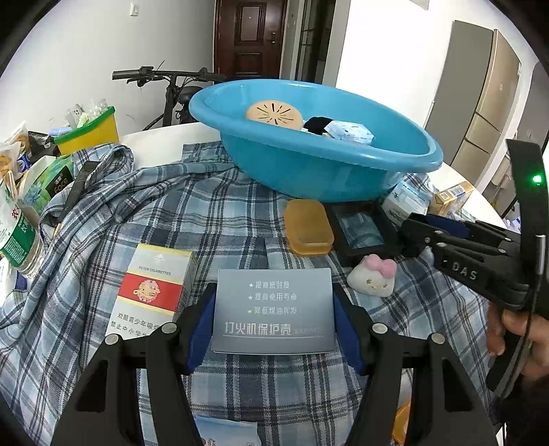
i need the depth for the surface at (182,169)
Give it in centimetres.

around 22.4 centimetres

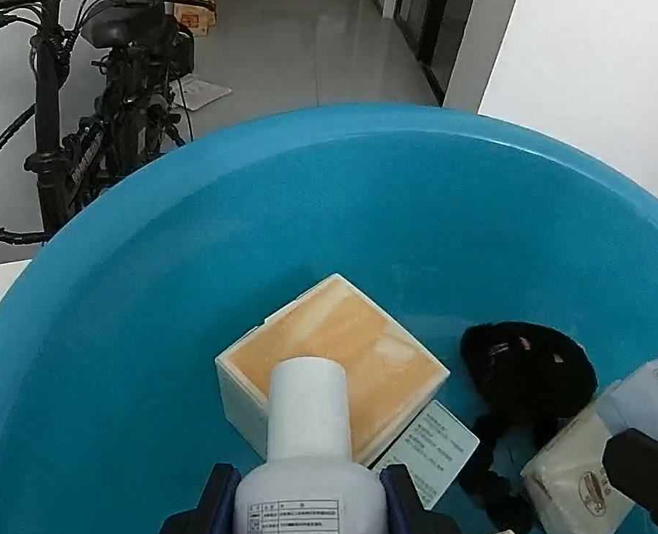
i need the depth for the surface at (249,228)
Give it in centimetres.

around 16.5 centimetres

